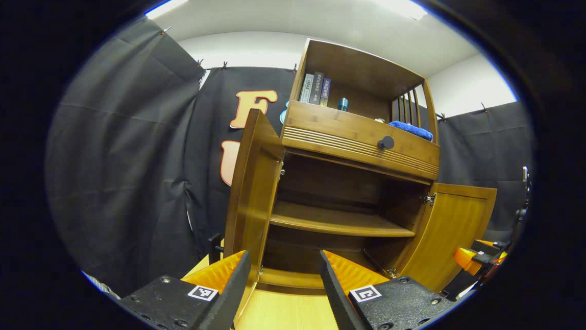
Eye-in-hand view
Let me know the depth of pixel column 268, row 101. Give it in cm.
Depth: 101 centimetres.
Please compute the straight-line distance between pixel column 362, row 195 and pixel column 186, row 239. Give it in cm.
The distance is about 116 centimetres.
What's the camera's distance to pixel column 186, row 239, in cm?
The camera is 83 centimetres from pixel column 186, row 239.
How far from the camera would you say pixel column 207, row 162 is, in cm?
Roughly 98 centimetres.
